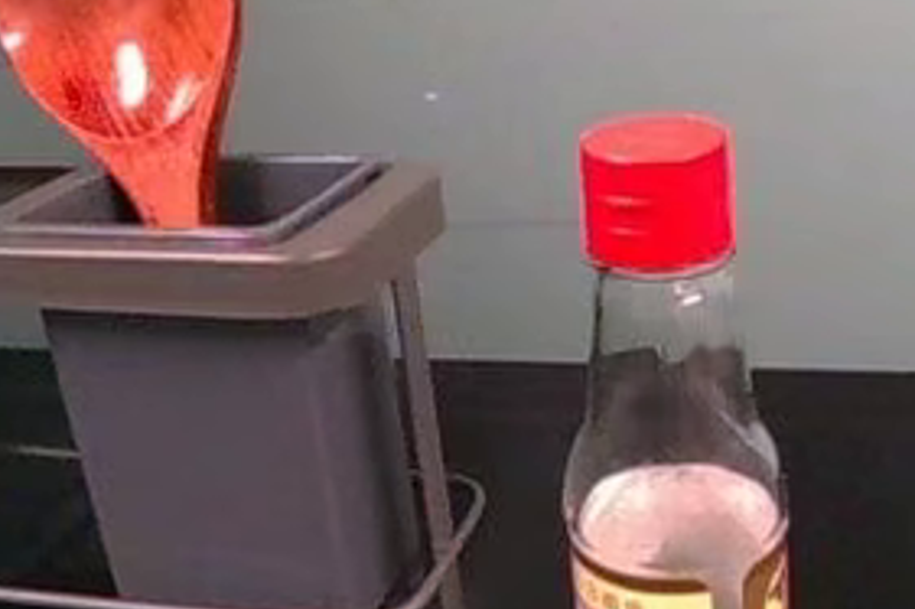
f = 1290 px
(1) Jaw opening for the red cap? Report lengths in mm. Roughly is fine. Spell it out.
Solution: Twenty-seven millimetres.
(2) What's the depth of the red cap in this frame? Report lengths in mm. Roughly is fine. Spell it out.
Solution: Two hundred thirty millimetres.
